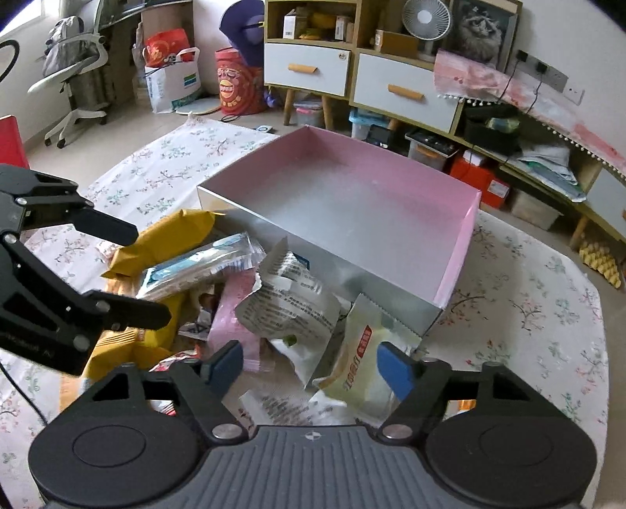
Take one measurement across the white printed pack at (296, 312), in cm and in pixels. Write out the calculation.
Actual size ≈ 6.1 cm
Edges: (258, 276), (328, 343)
Apparent size = sqrt((328 - 258)^2 + (343 - 276)^2) = 97 px
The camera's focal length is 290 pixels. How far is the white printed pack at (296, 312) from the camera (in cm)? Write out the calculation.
Depth = focal length * actual size / apparent size = 290 * 6.1 / 97 = 18.2 cm
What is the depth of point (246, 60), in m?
0.981
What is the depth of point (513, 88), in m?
0.607
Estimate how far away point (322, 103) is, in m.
1.006
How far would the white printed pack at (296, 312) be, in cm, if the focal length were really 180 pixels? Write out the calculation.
Depth = focal length * actual size / apparent size = 180 * 6.1 / 97 = 11.3 cm
